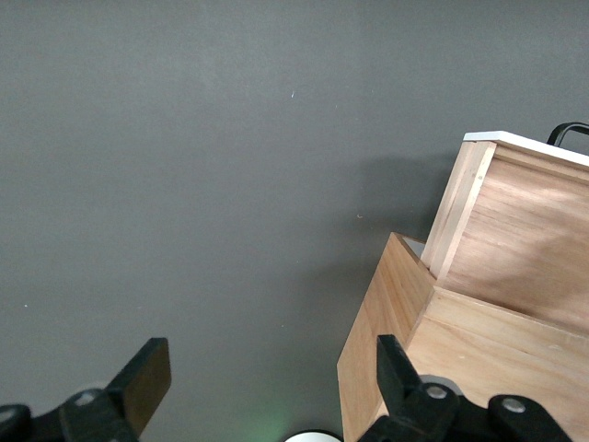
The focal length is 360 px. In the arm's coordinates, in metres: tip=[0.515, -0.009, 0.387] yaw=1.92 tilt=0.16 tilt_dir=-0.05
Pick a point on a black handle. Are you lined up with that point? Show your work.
Black handle: at (561, 129)
Spot straight below the gripper: (306, 204)
Error right in the image ≈ 0.273 m
Error up in the image ≈ 0.104 m
Image right, in the arm's axes = (cos(yaw), sin(yaw)) = (cos(1.92), sin(1.92)) = (-0.342, 0.940)
Image up, in the arm's axes = (-sin(yaw), cos(yaw)) = (-0.940, -0.342)
Move = error right · image right + error up · image up = 0.273 · (-0.342, 0.940) + 0.104 · (-0.940, -0.342) = (-0.191, 0.221) m
Target = tip + move = (0.515, -0.009) + (-0.191, 0.221) = (0.324, 0.212) m
Distance to move = √((-0.191)² + 0.221²) = 0.292 m
Lined up (within 0.02 m)? 0.292 ≥ 0.02, so no
